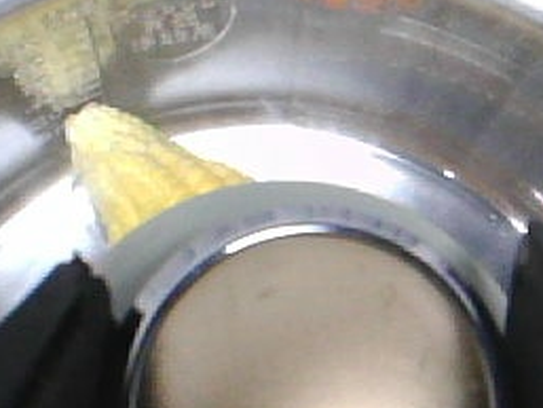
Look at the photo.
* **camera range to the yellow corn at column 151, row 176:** 241 millimetres
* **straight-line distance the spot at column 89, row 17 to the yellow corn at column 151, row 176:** 40 millimetres
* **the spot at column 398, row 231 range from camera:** 114 millimetres
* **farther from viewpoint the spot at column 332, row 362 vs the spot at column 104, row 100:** The spot at column 104, row 100
